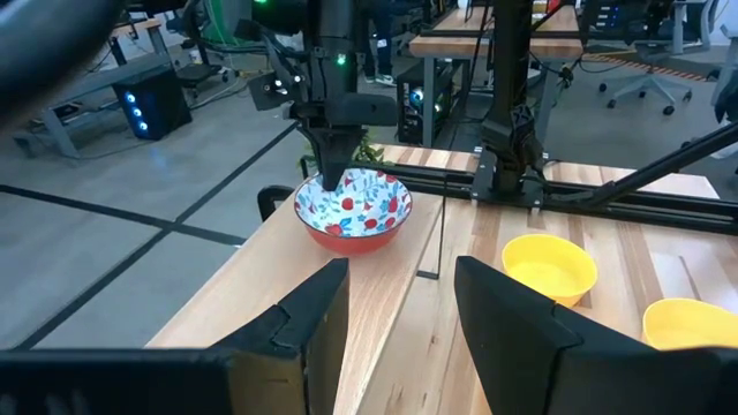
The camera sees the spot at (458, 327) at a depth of 49.1 cm.
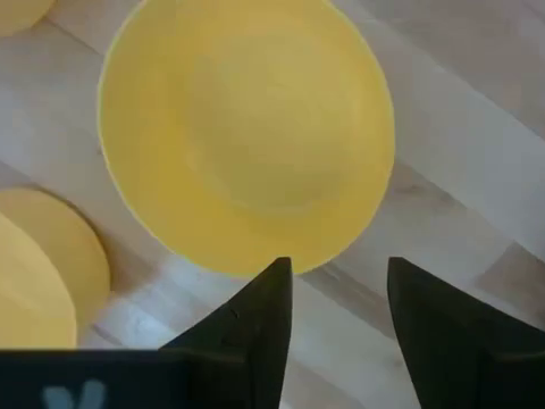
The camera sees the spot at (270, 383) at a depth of 7.4 cm.
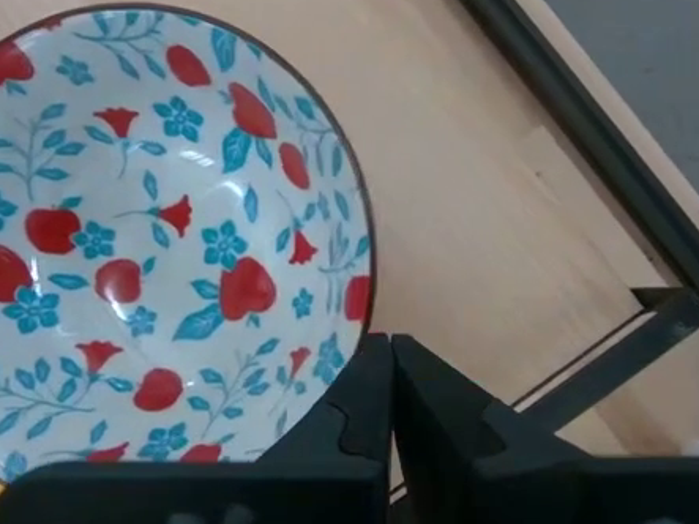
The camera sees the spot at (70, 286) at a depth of 15.0 cm.
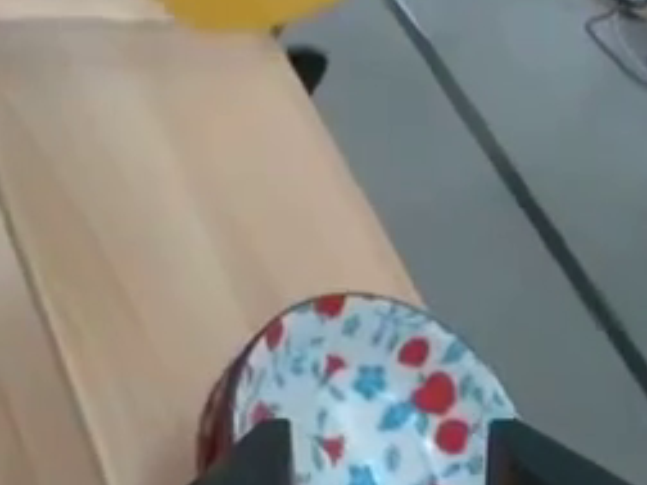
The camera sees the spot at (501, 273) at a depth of 208.0 cm.
